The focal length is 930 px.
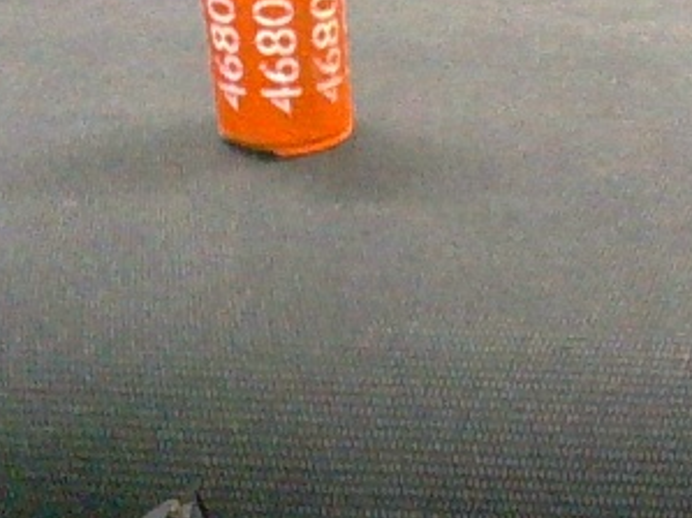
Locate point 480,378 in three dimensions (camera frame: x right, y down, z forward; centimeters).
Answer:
(3.1, 2.8, 21.1)

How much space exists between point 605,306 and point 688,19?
309mm

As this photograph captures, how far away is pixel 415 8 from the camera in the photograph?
0.502 meters

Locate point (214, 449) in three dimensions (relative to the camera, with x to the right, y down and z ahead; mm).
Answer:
(-28, 42, 206)

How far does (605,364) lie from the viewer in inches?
8.24

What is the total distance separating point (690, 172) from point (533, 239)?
0.075 metres

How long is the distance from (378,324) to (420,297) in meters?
0.015

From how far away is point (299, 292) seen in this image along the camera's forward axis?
9.35 inches

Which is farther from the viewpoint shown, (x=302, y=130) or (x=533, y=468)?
(x=302, y=130)

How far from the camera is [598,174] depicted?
11.58 inches

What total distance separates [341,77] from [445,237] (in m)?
0.081

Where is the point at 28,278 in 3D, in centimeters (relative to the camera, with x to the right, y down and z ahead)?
(-8.0, 0.6, 25.2)

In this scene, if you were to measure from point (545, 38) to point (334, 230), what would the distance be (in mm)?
227

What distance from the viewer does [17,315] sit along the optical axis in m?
0.239

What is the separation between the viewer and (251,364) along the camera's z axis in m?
0.219

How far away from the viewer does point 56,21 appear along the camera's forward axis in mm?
483

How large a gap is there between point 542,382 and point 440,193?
0.303 ft

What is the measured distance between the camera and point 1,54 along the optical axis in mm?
433

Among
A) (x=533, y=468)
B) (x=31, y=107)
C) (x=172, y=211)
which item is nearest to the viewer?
(x=533, y=468)

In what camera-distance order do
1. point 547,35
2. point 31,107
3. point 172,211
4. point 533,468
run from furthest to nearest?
point 547,35 > point 31,107 > point 172,211 > point 533,468

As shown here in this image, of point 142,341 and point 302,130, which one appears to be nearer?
point 142,341

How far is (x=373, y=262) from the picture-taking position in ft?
0.813

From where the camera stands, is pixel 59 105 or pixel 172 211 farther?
pixel 59 105
